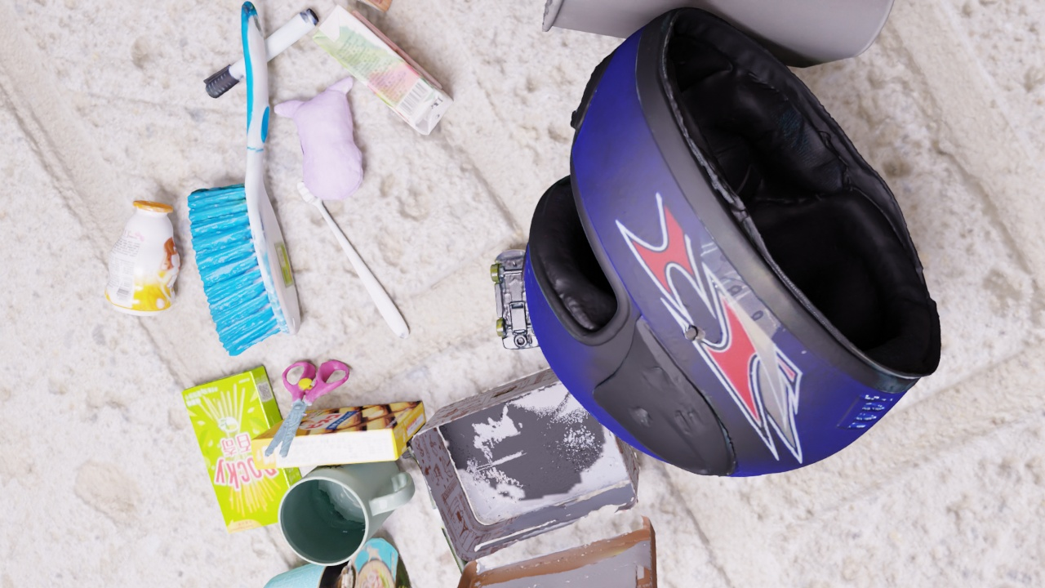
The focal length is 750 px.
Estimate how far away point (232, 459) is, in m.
0.75
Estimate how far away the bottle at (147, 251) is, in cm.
73.2
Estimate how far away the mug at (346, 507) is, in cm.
69.6
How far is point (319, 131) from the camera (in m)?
0.68
